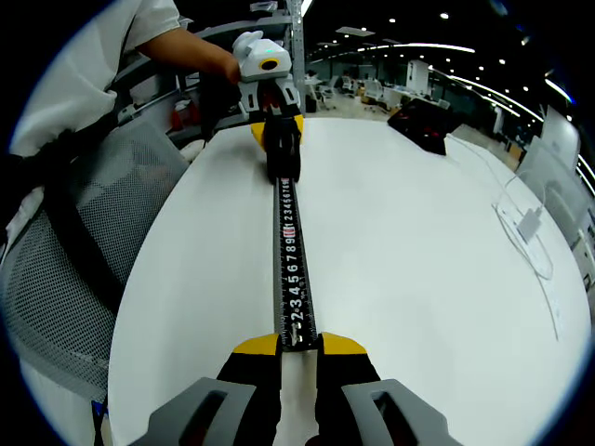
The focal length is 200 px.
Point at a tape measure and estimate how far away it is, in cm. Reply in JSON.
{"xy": [294, 315], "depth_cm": 12.7}
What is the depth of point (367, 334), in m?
0.131
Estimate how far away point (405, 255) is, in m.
0.177
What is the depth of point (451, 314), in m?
0.132
